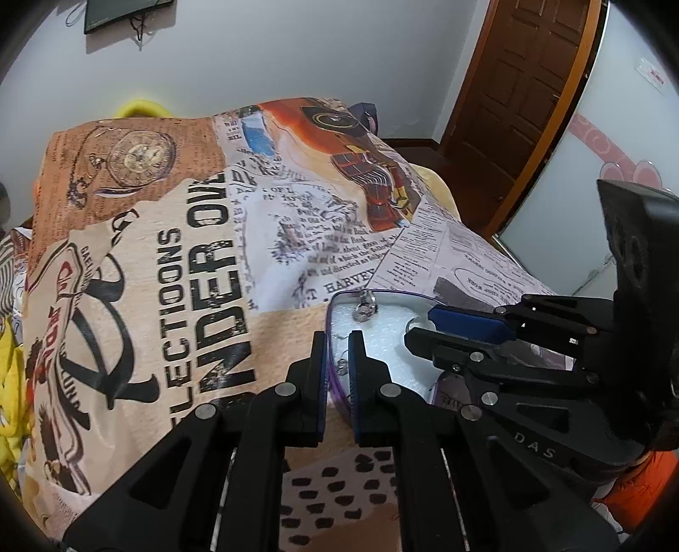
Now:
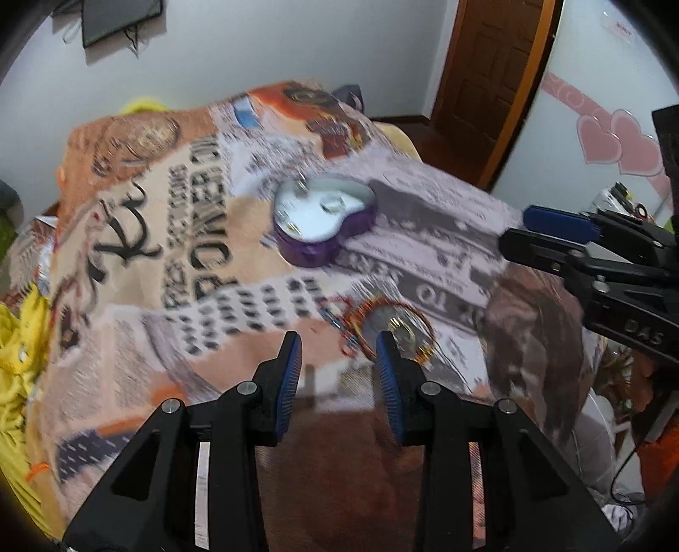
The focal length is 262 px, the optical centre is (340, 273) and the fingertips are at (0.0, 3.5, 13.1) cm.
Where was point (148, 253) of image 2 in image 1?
[139, 389]
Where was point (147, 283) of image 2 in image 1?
[146, 439]
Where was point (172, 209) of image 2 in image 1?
[165, 313]
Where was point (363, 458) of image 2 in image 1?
out of view
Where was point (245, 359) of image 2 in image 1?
out of view
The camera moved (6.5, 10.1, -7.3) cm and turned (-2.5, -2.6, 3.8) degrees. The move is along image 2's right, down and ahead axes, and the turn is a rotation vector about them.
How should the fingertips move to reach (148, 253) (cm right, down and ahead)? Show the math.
Same point in image 1: (139, 389)
Lens distortion: too large to triangulate
Depth ≈ 20.6 cm
Right of the camera ≈ -18.8 cm
Down from the camera ≈ -2.0 cm
Offset = (right, down, depth) - fingertips = (-18.8, -2.0, 20.6) - (0.0, 3.5, 13.1) = (-18.8, -5.5, 7.5) cm
Would the fingertips close on that exact spot? no
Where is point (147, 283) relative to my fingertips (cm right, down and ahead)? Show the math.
Same point in image 1: (146, 439)
Lens distortion: too large to triangulate
Depth ≈ 18.3 cm
Right of the camera ≈ -16.9 cm
Down from the camera ≈ 0.8 cm
Offset = (right, down, depth) - fingertips = (-16.9, 0.8, 18.3) - (0.0, 3.5, 13.1) = (-16.9, -2.7, 5.2) cm
Would the fingertips close on that exact spot? no
